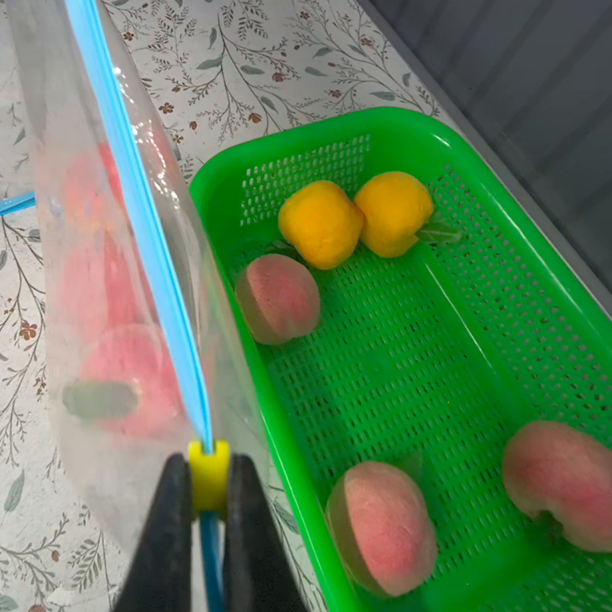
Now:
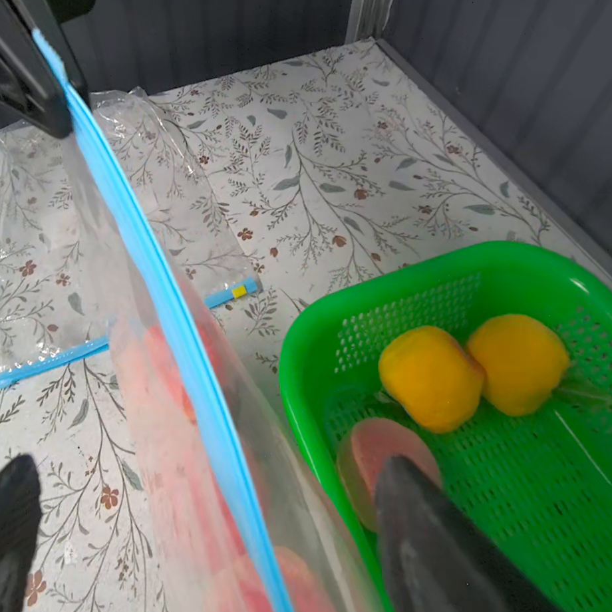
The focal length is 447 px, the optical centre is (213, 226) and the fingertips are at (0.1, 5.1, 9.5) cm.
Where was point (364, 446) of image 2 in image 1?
[258, 271]
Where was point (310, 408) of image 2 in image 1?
[214, 245]
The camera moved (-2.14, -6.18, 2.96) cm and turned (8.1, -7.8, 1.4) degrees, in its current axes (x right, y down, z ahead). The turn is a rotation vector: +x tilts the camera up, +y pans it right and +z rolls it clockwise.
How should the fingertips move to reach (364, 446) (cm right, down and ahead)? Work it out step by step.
Match in image 1: (258, 271)
Lens distortion: small, but non-square pixels can throw off triangulation
Depth by eye ~ 32.0 cm
Right of the camera ~ 10.9 cm
Down from the camera ~ 14.7 cm
Offset = (right, down, depth) - fingertips = (10.9, 14.7, 32.0) - (0.1, 5.1, 9.5) = (10.8, 9.6, 22.5) cm
Would the fingertips close on that exact spot? no
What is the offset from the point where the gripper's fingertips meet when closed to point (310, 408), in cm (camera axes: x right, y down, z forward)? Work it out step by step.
Match in image 1: (214, 245)
Lens distortion: small, but non-square pixels can throw off triangulation
Depth by eye ~ 31.3 cm
Right of the camera ~ 6.8 cm
Down from the camera ~ 11.9 cm
Offset = (right, down, depth) - fingertips = (6.8, 11.9, 31.3) - (0.1, 5.1, 9.5) = (6.7, 6.8, 21.8) cm
Would the fingertips close on that exact spot? no
